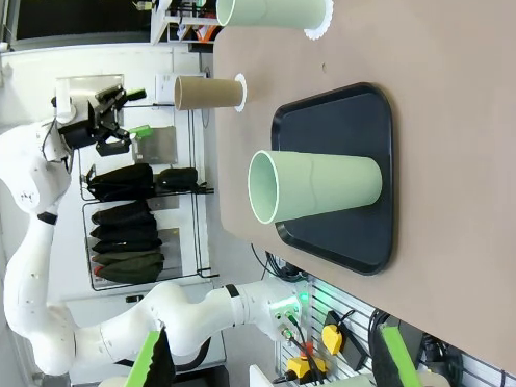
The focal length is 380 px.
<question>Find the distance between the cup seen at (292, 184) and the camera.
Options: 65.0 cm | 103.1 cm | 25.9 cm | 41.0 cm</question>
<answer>41.0 cm</answer>
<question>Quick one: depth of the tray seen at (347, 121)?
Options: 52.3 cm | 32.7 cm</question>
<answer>52.3 cm</answer>
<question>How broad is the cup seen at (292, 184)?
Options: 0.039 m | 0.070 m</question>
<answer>0.070 m</answer>
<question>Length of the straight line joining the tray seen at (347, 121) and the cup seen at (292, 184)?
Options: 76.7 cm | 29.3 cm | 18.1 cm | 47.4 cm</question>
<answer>18.1 cm</answer>
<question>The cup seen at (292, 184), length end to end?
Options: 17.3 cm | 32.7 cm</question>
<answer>17.3 cm</answer>
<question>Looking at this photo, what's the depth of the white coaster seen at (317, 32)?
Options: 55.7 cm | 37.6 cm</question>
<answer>55.7 cm</answer>
